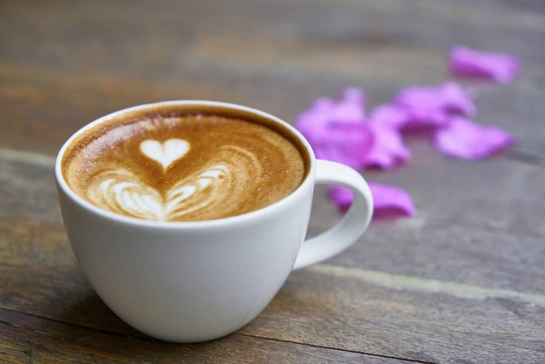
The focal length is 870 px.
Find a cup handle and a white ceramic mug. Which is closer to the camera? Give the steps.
Cup handle: pixel (346, 223), depth: about 34.8 cm
White ceramic mug: pixel (205, 251), depth: about 28.9 cm
Compare the depths: 28.9 < 34.8
Answer: white ceramic mug
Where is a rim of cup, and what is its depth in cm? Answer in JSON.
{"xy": [183, 224], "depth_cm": 28.4}
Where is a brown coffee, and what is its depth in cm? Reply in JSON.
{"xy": [184, 164], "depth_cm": 33.2}
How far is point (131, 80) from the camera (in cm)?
54.0
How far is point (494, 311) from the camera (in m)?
0.350
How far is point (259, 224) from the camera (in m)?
0.292
